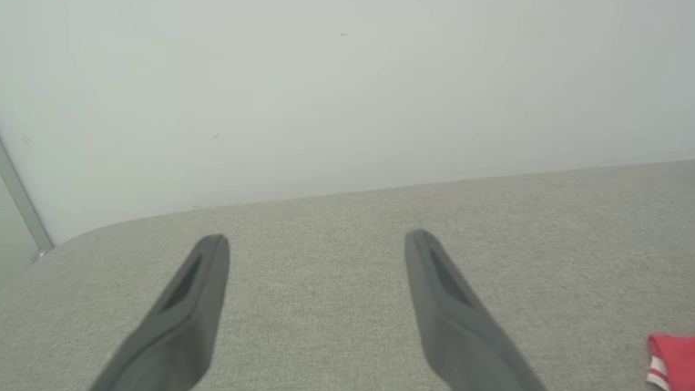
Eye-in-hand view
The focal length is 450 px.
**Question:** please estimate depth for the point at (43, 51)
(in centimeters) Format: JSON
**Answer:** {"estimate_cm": 63.8}

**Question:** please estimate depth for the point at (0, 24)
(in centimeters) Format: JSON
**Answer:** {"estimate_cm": 62.2}

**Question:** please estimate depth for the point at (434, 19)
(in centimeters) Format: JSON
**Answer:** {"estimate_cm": 60.3}

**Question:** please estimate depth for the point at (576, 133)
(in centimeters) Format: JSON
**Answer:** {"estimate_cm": 65.5}

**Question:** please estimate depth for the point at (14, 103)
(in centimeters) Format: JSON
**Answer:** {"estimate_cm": 67.2}

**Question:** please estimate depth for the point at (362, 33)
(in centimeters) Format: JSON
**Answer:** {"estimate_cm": 61.4}

